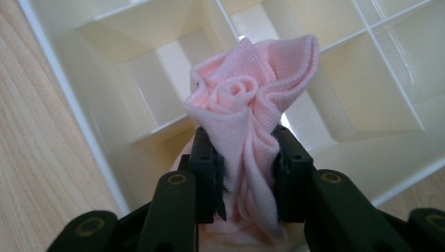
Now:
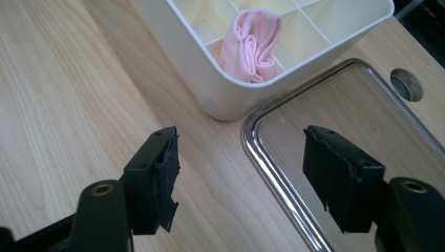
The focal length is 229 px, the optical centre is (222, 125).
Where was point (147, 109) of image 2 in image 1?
[100, 181]
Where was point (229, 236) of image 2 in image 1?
out of view
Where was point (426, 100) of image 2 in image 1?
out of view
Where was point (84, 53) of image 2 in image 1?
[18, 87]
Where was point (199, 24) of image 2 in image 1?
[193, 35]
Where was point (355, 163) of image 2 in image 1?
on the gripper
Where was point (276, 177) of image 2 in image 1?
out of view
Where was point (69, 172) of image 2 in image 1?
out of view
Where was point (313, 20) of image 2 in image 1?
[394, 26]
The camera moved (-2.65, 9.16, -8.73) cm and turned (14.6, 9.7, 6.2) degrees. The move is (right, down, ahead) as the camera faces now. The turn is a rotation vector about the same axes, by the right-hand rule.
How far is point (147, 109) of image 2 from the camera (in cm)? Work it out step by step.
In image 1: (100, 181)
Lens distortion: small
Corrected for the turn = (100, 181) rotated by (-14.6, -9.7, -6.2) degrees = (37, 280)
Disparity in y = 280 - 109 = 171 px
Pixels from centre = 280 - 125 = 155 px
Depth = (focal length * move down - pixels from centre * move ahead) / disparity = (229 * 9.16 - 155 * (-8.73)) / 171 = (2097.64 - (-1353.15)) / 171 = 3450.79 / 171 = 20.2 cm
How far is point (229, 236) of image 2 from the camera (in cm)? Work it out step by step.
In image 1: out of view, so can't triangulate
Depth ≈ 18.0 cm
